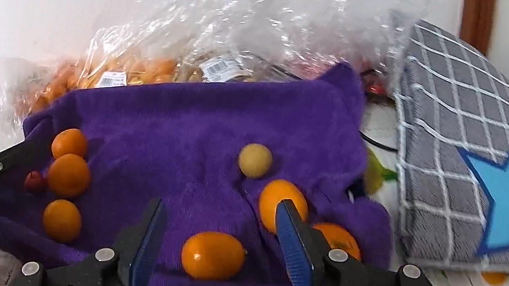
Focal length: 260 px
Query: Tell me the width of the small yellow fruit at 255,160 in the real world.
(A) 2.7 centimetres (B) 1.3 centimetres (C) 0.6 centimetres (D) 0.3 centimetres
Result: A
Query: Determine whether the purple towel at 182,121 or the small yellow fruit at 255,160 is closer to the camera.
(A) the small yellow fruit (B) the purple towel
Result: A
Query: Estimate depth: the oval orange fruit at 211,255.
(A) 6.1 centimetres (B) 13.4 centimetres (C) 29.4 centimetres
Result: B
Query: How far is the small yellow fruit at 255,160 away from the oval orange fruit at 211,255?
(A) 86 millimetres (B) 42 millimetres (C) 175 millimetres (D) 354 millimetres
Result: A
